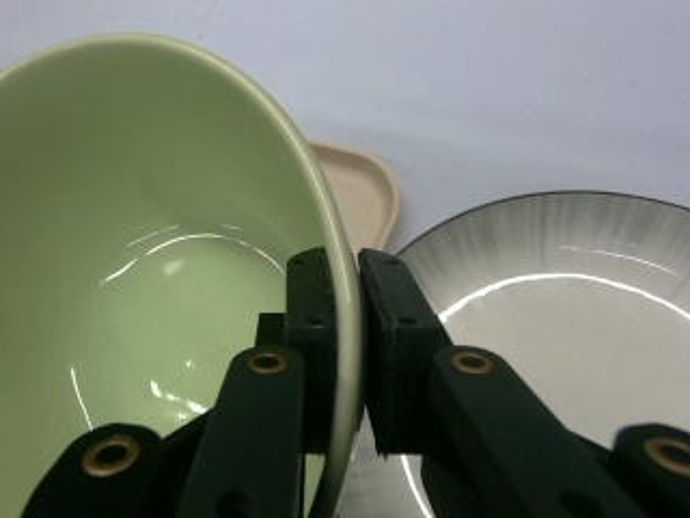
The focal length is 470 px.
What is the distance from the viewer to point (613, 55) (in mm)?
251

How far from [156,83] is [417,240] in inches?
4.53

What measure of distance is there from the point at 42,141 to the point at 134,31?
267 mm

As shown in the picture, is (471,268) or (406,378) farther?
(471,268)

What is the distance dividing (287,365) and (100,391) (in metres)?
0.13

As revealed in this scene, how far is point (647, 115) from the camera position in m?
0.23

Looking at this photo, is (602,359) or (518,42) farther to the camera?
(518,42)

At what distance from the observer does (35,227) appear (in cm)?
15.3

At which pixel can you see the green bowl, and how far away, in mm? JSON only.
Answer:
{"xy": [83, 249], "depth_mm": 165}

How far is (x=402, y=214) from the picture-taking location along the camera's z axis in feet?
0.76

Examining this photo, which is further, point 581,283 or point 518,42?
point 518,42

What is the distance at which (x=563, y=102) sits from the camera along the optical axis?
244 millimetres

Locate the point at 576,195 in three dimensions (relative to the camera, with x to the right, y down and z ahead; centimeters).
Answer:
(8.9, -2.5, 18.9)

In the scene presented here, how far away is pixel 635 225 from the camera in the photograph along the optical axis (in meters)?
0.19

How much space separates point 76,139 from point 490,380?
13.4 cm

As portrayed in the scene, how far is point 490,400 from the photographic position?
6.3 centimetres

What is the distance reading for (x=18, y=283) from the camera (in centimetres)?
15.5

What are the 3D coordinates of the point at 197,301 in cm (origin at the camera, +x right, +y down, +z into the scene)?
(-5.4, 1.5, 16.7)
